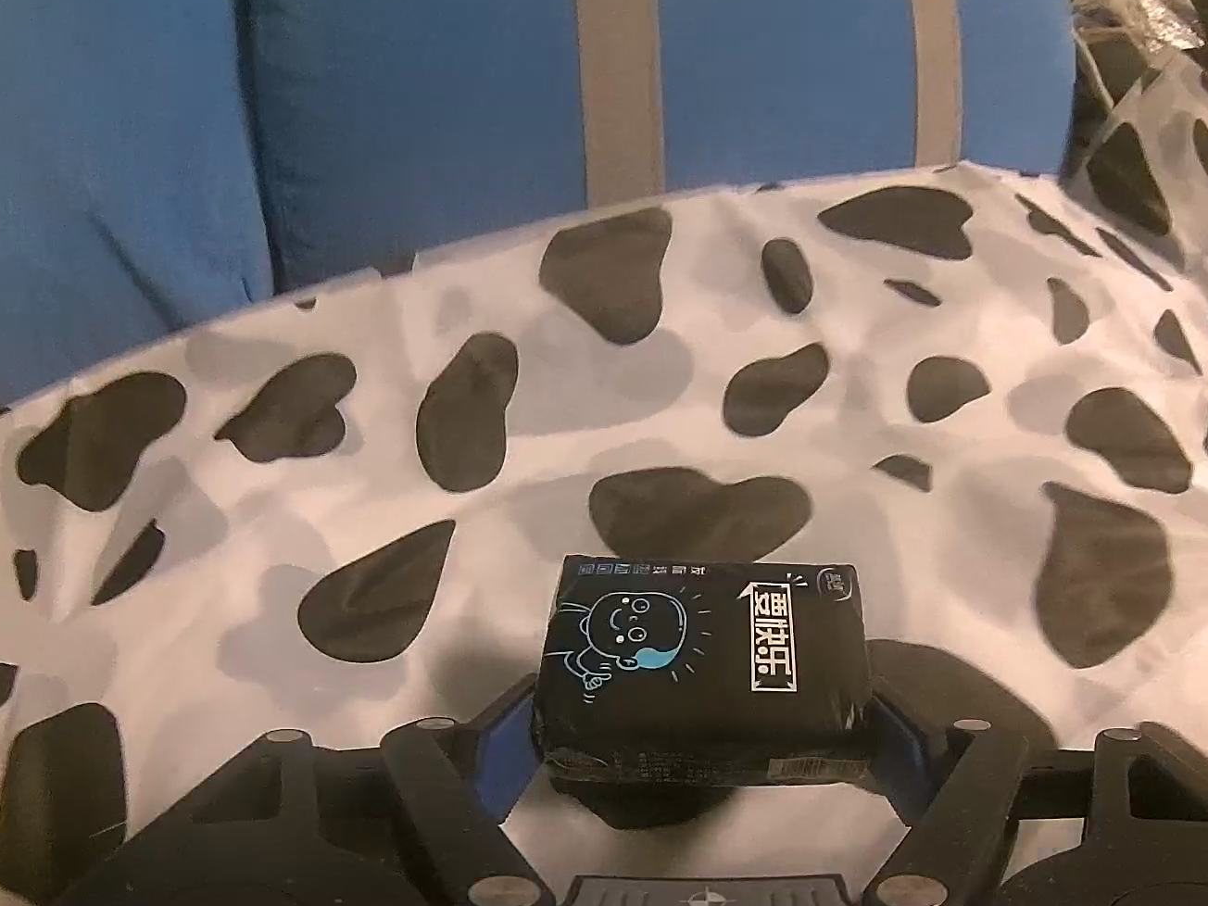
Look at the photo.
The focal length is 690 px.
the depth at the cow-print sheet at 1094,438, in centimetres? 29.1 centimetres or so.
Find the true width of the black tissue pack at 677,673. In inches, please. Probably around 2.6 inches.
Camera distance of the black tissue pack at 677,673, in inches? Somewhere near 5.3 inches.
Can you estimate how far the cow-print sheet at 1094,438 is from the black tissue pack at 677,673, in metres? Roughly 0.257 metres in a straight line.
